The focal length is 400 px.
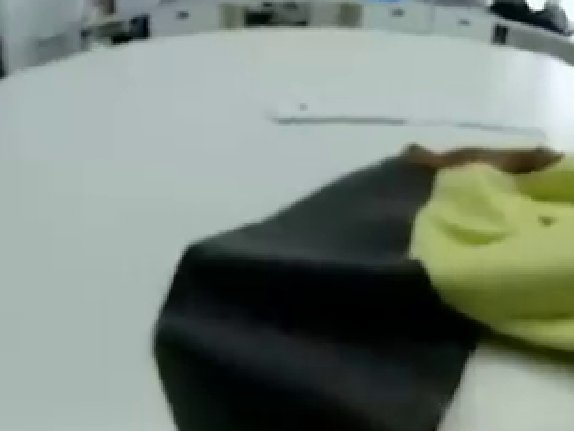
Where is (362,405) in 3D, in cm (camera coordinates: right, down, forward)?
(2.3, 6.3, 11.9)

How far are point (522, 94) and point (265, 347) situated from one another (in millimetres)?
536

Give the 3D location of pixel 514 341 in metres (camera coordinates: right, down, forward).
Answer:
(0.100, 0.056, 0.150)

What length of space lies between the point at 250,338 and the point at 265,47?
1.984 feet

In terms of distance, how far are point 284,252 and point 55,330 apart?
126 millimetres

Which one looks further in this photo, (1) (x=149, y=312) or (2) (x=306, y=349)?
(1) (x=149, y=312)

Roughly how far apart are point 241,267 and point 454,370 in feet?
0.330

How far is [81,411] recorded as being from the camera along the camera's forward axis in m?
0.137

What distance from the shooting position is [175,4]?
191.2 cm

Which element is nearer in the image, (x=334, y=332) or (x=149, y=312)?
(x=334, y=332)

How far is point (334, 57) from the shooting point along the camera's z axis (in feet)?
1.914

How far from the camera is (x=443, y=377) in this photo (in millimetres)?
134

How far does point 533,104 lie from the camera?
1.501 ft

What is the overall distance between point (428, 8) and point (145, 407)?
2.333m

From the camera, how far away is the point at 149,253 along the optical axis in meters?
0.216

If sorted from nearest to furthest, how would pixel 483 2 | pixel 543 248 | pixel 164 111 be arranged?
pixel 543 248
pixel 164 111
pixel 483 2

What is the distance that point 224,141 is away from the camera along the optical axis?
33.2cm

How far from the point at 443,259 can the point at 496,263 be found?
0.023 meters

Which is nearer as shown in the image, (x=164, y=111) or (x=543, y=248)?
(x=543, y=248)

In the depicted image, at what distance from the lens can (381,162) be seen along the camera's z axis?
0.278 metres

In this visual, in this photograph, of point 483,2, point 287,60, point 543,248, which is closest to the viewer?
point 543,248

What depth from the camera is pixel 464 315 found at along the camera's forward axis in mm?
151

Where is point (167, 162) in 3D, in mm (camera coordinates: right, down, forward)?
(-96, -43, 306)
